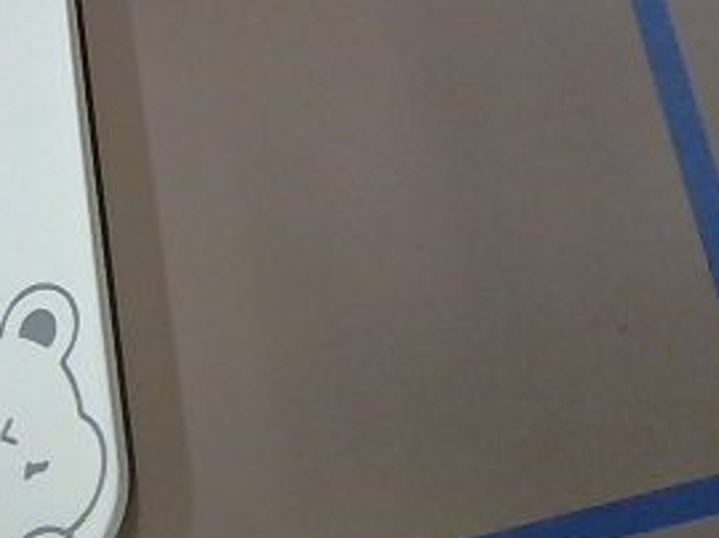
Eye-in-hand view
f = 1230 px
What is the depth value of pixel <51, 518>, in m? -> Somewhere near 0.425 meters.
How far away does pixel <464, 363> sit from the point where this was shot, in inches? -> I'd estimate 14.7 inches.
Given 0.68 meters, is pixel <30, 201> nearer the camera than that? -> yes
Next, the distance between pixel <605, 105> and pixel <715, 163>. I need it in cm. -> The distance is about 3.9 centimeters.
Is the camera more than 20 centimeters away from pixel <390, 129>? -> yes
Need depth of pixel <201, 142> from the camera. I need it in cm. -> About 44.0 centimeters.
